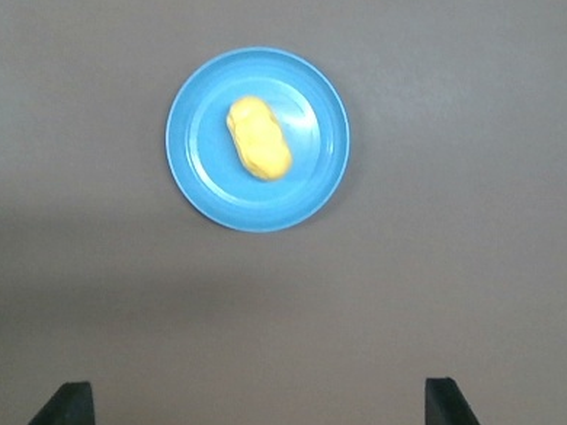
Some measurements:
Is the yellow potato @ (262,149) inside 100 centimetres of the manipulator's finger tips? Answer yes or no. yes
